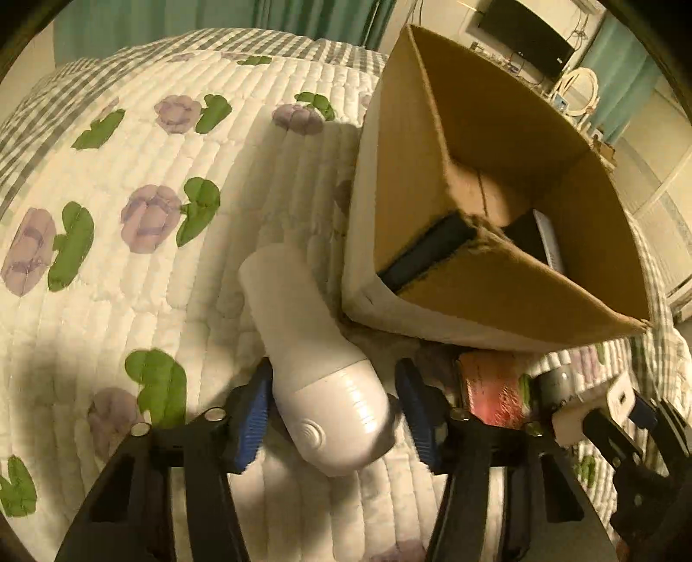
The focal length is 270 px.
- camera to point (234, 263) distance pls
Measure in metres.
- 0.134 metres
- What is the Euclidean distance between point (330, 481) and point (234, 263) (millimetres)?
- 118 millimetres
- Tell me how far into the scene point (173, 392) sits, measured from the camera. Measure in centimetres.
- 9.5 centimetres
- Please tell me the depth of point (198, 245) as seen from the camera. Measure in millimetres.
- 130 millimetres
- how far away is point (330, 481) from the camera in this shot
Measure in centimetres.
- 9.7 centimetres
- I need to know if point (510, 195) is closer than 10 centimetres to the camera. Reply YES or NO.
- NO
